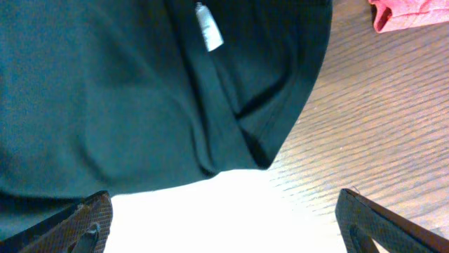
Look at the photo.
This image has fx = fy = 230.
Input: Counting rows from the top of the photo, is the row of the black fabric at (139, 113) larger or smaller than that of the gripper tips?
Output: smaller
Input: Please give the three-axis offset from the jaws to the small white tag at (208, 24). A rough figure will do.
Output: left: 0.01 m; up: 0.07 m; forward: 0.10 m
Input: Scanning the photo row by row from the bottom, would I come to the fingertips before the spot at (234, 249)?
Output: no
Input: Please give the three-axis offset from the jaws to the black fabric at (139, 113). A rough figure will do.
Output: left: 0.06 m; up: 0.01 m; forward: 0.09 m
